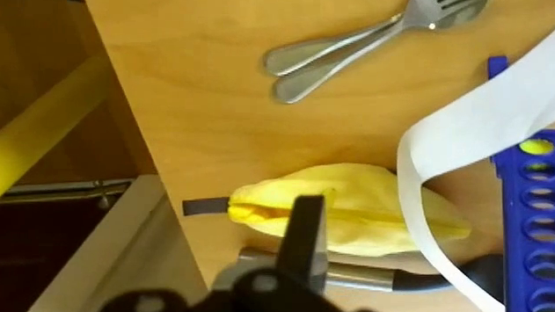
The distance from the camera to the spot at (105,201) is 1687mm.
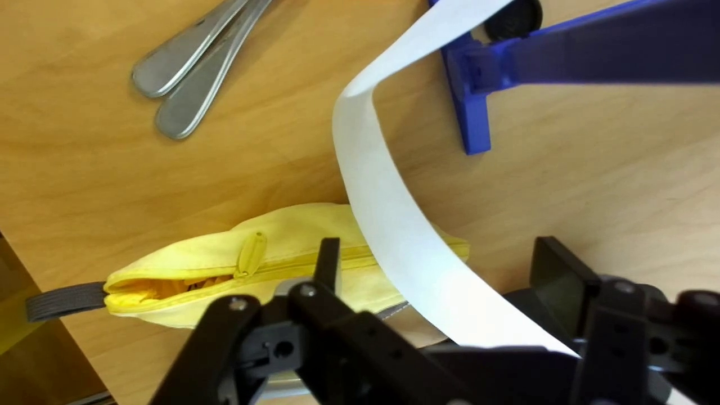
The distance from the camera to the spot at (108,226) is 279mm.
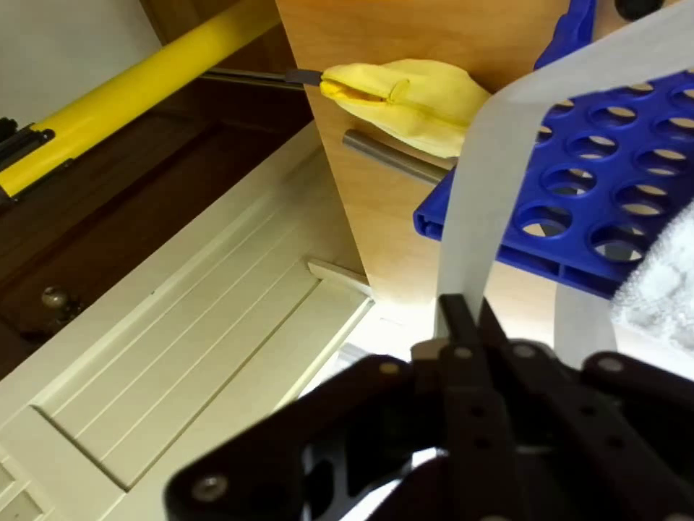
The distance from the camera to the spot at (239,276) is 1135mm.
